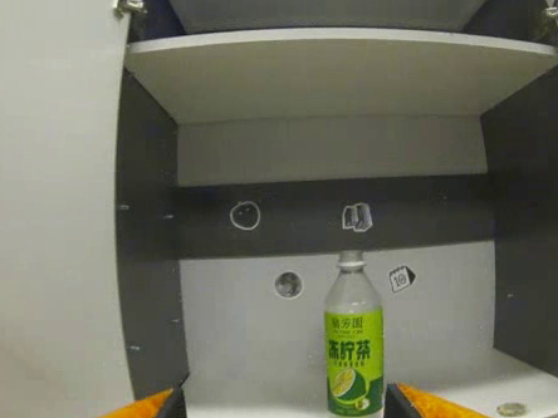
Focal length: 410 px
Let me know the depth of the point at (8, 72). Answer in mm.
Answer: ~165 millimeters
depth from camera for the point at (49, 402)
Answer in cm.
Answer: ~18.0 centimeters
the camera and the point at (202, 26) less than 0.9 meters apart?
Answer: Yep
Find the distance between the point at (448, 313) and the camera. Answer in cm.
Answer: ~57.0 centimeters
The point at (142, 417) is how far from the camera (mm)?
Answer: ~122 millimeters
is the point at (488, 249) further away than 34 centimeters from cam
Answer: Yep
